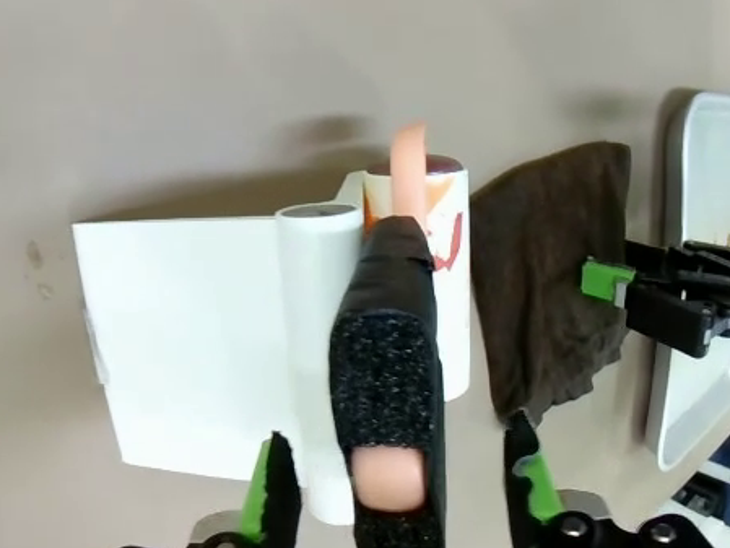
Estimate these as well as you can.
Is pixel (x=249, y=191) further back in the scene than pixel (x=542, y=262)?
a: Yes
b: No
b
Along the viewing direction, how far away is pixel (x=273, y=543)?
a: 10.1cm
b: 2.3cm
c: 6.2cm
d: 3.8cm
a
Estimate how far from the lens pixel (x=30, y=311) is.
a: 46.8cm
b: 72.1cm
c: 30.4cm
d: 19.7cm
d
Depth reading at pixel (x=553, y=524)?
a: 9.7cm
b: 28.4cm
c: 13.9cm
d: 19.8cm
a
From where the camera stands, is pixel (x=418, y=496) or pixel (x=225, y=82) closer?
a: pixel (x=418, y=496)
b: pixel (x=225, y=82)
a
